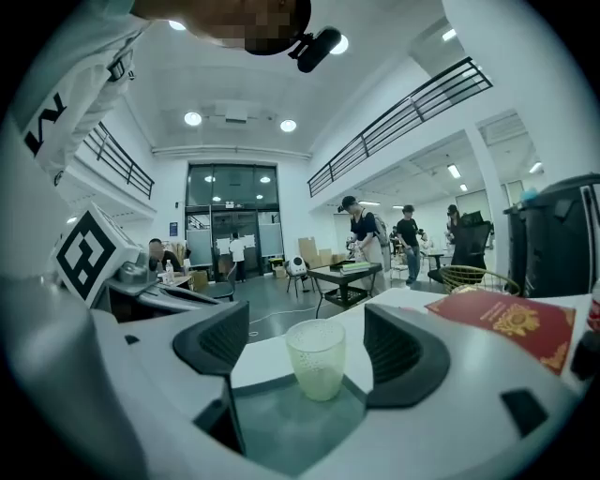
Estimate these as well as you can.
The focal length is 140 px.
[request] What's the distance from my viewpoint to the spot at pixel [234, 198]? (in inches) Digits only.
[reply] 166.3
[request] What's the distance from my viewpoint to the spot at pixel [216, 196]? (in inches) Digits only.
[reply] 157.9
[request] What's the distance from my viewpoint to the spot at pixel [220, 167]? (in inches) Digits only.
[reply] 162.3
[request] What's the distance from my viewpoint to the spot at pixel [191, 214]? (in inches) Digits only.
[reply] 146.2
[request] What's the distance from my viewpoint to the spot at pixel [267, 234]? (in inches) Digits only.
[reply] 178.7
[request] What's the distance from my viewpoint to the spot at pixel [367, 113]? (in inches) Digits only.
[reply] 103.2
